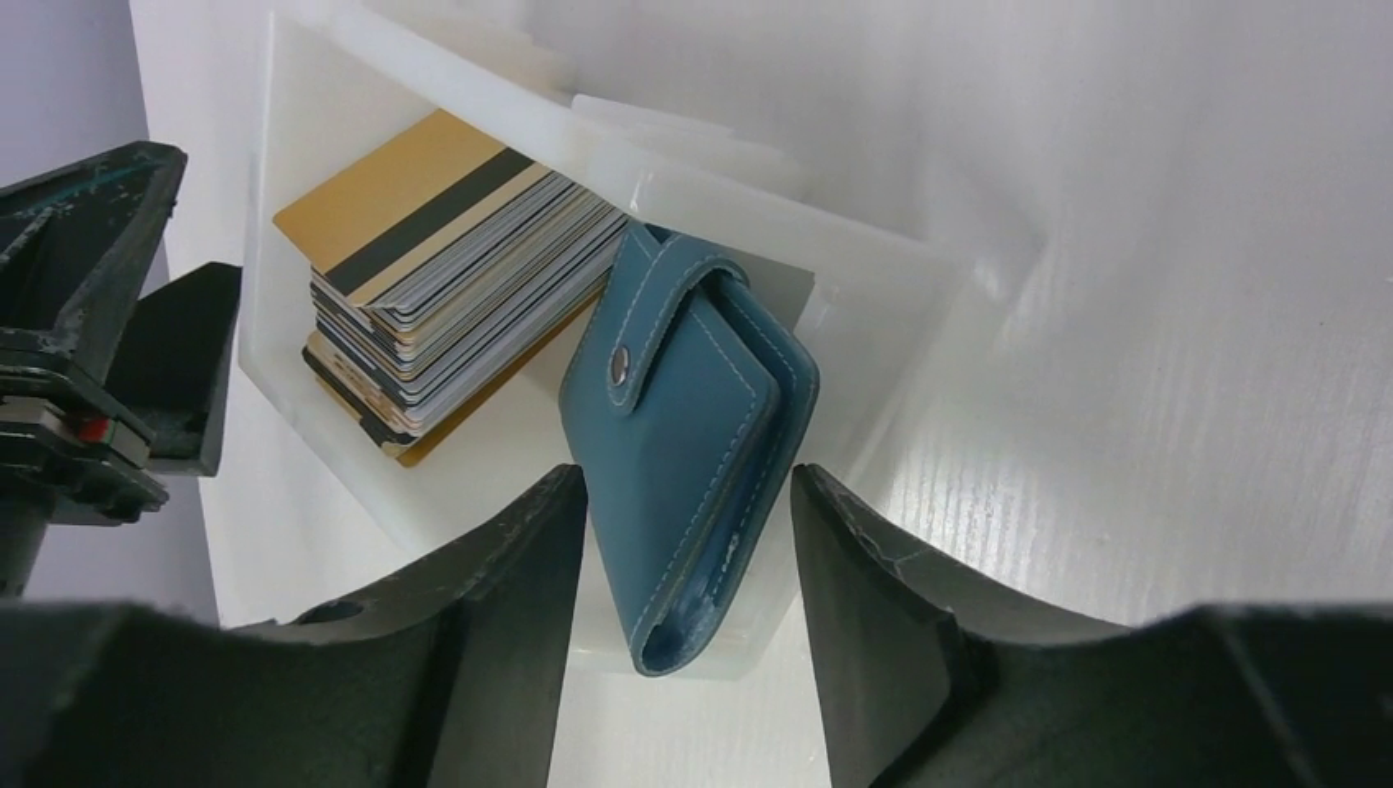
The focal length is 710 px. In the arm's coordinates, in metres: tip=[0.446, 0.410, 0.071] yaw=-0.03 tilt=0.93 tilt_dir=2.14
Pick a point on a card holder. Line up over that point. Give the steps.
Card holder: pixel (690, 427)
Where the gripper would land: (685, 476)
Offset right in the image ≈ 0.001 m
Offset up in the image ≈ 0.011 m
Image right, in the arm's axes = (cos(yaw), sin(yaw)) = (cos(-0.03), sin(-0.03)) = (1.000, -0.030)
Image up, in the arm's axes = (-sin(yaw), cos(yaw)) = (0.030, 1.000)
Move = offset right · image right + offset up · image up = 0.001 · (1.000, -0.030) + 0.011 · (0.030, 1.000) = (0.001, 0.011) m
Target = tip + move = (0.446, 0.410) + (0.001, 0.011) = (0.447, 0.421) m
Length of the move = √(0.001² + 0.011²) = 0.011 m
Already lined up (within 0.02 m)? 0.011 < 0.02, so yes
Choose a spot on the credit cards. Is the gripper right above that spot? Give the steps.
Credit cards: pixel (444, 263)
Where the gripper would land: (685, 476)
Offset right in the image ≈ -0.074 m
Offset up in the image ≈ 0.046 m
Image right, in the arm's axes = (cos(yaw), sin(yaw)) = (cos(-0.03), sin(-0.03)) = (1.000, -0.030)
Image up, in the arm's axes = (-sin(yaw), cos(yaw)) = (0.030, 1.000)
Move = offset right · image right + offset up · image up = -0.074 · (1.000, -0.030) + 0.046 · (0.030, 1.000) = (-0.073, 0.048) m
Target = tip + move = (0.446, 0.410) + (-0.073, 0.048) = (0.373, 0.458) m
Length of the move = √((-0.073)² + 0.048²) = 0.087 m
Lined up (within 0.02 m)? 0.087 ≥ 0.02, so no
